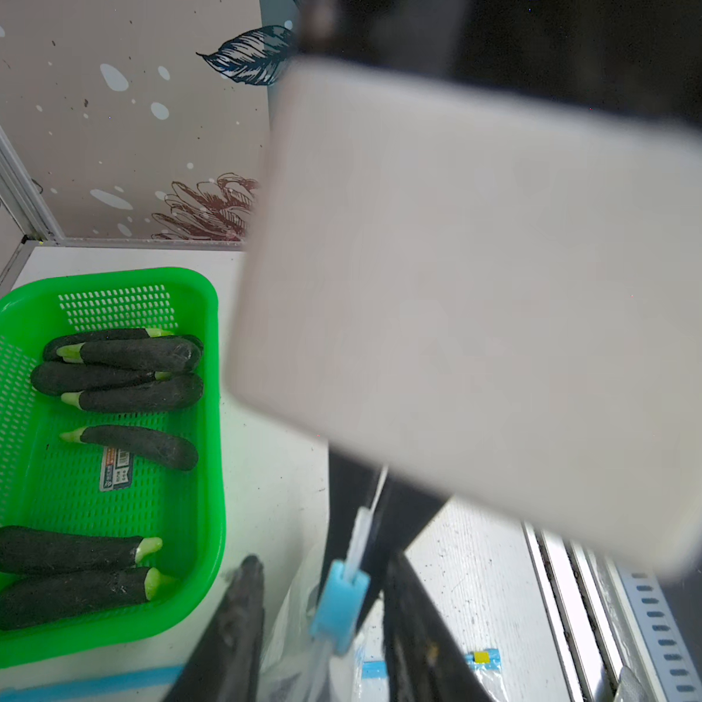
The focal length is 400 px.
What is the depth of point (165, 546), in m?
0.415
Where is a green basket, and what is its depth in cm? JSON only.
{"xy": [3, 474], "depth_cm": 42.1}
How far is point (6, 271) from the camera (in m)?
0.649
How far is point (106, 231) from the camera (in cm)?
73.2
